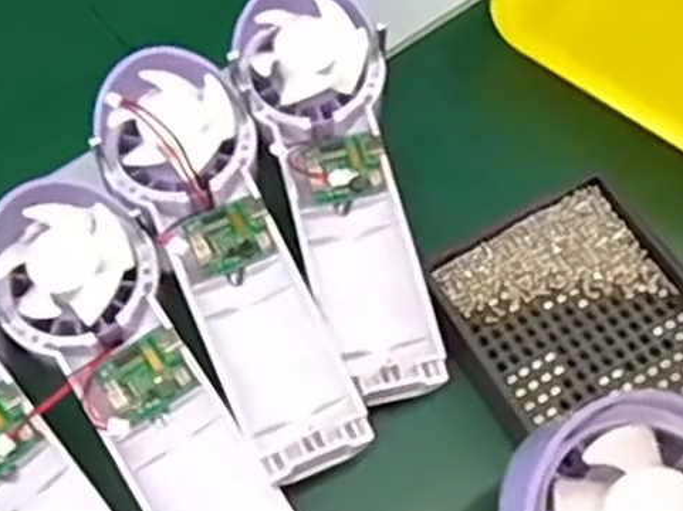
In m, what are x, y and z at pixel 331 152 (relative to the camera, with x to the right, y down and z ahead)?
(-0.004, -0.042, 0.374)

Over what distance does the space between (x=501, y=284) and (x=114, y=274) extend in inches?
5.90

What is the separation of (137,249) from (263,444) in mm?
93

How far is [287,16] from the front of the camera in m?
0.383

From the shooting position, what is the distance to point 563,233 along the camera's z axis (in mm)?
371

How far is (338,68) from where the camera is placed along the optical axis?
0.371 m

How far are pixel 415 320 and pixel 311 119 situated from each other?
0.098 meters

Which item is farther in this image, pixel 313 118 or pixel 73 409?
pixel 313 118

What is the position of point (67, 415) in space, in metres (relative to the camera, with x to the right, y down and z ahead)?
(-0.099, 0.058, 0.327)

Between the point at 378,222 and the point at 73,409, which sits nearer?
the point at 73,409

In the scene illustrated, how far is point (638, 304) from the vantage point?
0.362 metres

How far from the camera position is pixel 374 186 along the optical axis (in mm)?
367

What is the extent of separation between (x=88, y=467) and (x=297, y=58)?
0.586 feet

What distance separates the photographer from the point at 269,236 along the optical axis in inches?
13.77

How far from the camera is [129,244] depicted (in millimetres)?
350

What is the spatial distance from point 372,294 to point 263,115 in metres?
0.089

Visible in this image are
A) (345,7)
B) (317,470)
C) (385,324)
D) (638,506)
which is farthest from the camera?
(345,7)

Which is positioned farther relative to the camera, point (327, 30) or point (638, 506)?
point (327, 30)

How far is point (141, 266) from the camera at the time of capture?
35.0 centimetres

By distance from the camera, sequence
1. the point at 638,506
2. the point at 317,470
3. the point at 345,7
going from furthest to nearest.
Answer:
the point at 345,7, the point at 317,470, the point at 638,506

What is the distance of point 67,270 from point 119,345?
0.035 m

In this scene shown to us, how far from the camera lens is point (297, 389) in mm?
333

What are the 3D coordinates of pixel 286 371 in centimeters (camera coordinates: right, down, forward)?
(-2.0, 4.3, 33.7)
